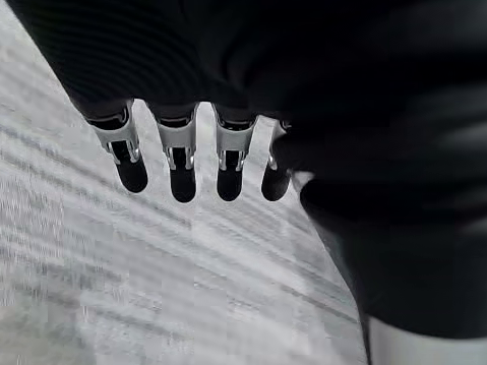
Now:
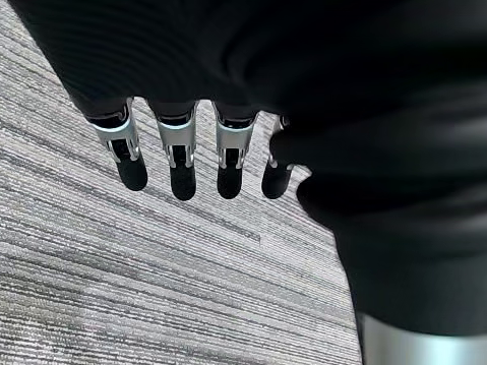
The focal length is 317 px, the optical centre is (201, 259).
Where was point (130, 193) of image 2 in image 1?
[60, 169]
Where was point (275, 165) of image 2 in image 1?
on the gripper
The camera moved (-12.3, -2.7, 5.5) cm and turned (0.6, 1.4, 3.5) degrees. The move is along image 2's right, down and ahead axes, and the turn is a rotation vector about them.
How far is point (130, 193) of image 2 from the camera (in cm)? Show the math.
Same point in image 1: (60, 169)
Lens distortion: small
Corrected for the turn = (60, 169) rotated by (-0.6, -1.4, -3.5) degrees = (46, 181)
Disparity in x = 46 − 130 = -84 px
Pixels from centre = 46 − 201 = -155 px
Depth = (focal length × move right − pixels from centre × move ahead) ÷ disparity = (317 × (-12.3) − (-155) × 5.5) ÷ (-84) = (-3899.1 − (-852.5)) ÷ (-84) = -3046.6 ÷ (-84) = 36.3 cm
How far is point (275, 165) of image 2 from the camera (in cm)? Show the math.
Same point in image 1: it moves with the camera, so can't triangulate
Estimated depth ≈ 17.5 cm
